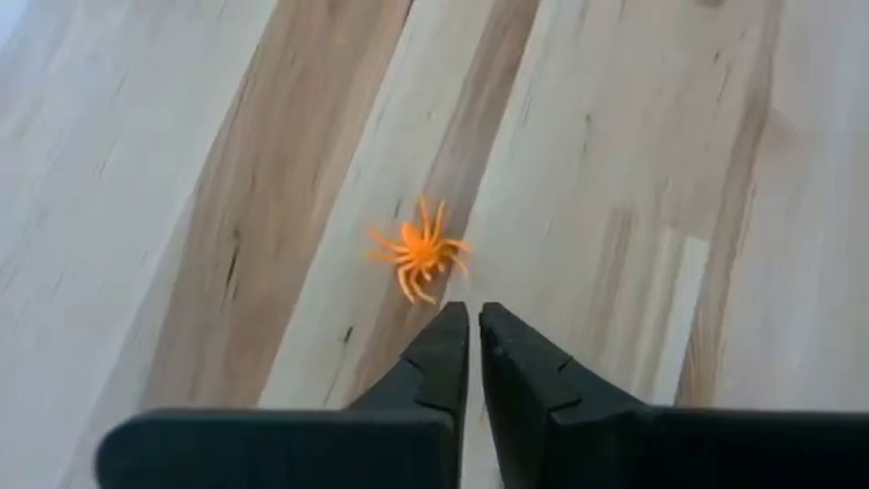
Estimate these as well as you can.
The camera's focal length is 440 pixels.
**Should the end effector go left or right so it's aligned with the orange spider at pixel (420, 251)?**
left

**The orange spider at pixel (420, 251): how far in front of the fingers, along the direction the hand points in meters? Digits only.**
0.039

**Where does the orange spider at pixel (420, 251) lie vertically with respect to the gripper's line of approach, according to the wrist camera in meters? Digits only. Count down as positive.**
-0.005

